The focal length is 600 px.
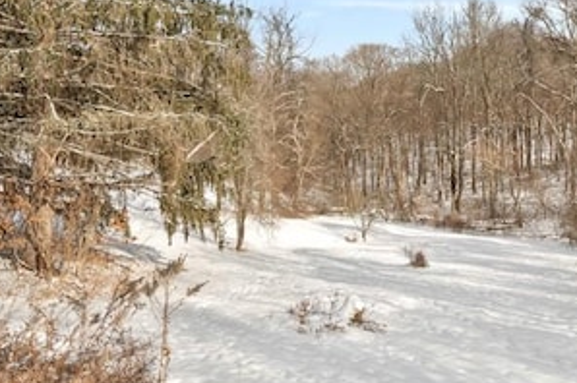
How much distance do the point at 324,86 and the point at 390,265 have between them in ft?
88.3

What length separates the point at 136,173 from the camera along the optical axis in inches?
461

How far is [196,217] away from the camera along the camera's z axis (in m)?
11.5

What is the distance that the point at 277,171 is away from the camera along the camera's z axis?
19.2 metres

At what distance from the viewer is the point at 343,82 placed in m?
43.6

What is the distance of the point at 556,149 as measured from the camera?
34.8 m

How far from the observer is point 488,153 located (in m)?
29.1

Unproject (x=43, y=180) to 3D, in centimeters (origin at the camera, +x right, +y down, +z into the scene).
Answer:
(-403, -25, 1096)

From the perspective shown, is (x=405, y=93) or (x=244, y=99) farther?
(x=405, y=93)

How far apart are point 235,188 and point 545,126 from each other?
2881 centimetres

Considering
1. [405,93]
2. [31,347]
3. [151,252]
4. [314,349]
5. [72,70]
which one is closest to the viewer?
[31,347]

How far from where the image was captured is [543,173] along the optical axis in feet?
108

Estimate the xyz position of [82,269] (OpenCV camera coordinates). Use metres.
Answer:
(-3.31, 1.23, 10.84)

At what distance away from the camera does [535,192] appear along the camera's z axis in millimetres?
30175

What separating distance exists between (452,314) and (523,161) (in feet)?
96.9

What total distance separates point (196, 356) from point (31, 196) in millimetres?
4863

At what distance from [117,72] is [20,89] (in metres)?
1.62

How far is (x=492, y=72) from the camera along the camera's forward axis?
35481 millimetres

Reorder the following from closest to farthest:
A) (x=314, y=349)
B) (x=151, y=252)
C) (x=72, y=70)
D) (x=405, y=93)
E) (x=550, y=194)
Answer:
(x=314, y=349) → (x=72, y=70) → (x=151, y=252) → (x=550, y=194) → (x=405, y=93)

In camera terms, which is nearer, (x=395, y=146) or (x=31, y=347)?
(x=31, y=347)

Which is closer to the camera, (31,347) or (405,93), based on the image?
(31,347)

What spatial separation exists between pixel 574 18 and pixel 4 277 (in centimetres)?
2472

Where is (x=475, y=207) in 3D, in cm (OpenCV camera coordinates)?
(1046, 92, 3223)
